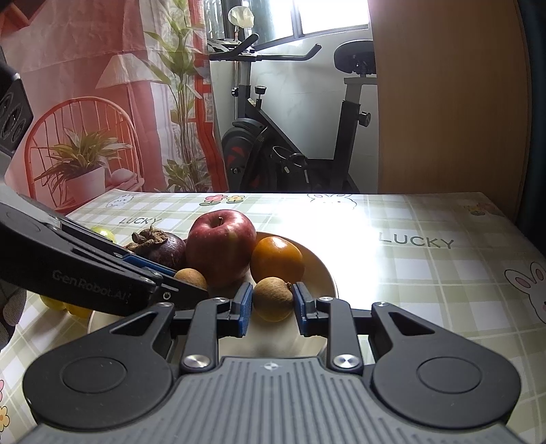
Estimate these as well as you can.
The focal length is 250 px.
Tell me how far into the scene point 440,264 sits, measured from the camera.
Around 207 mm.
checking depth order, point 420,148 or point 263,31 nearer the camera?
The closer one is point 420,148.
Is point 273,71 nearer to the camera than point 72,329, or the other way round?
Point 72,329 is closest.
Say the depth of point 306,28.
Maybe 1132 mm.
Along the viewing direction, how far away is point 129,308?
100 mm, roughly.
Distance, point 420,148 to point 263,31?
It comes to 1464 mm.
